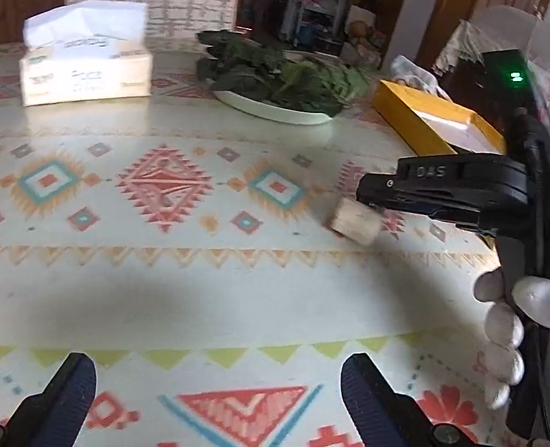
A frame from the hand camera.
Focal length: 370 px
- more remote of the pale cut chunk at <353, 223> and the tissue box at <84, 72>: The tissue box.
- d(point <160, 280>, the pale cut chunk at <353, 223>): 14 cm.
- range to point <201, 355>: 18 cm.
